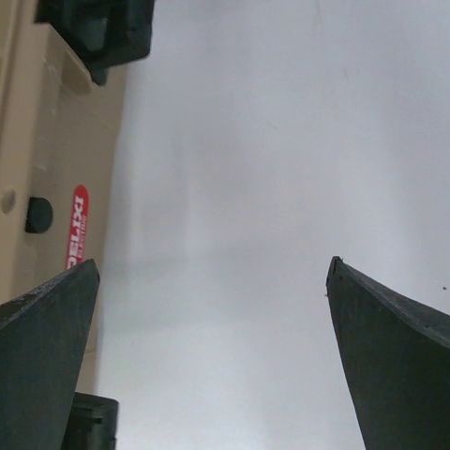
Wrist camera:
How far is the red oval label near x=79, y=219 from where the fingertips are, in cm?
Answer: 20.3
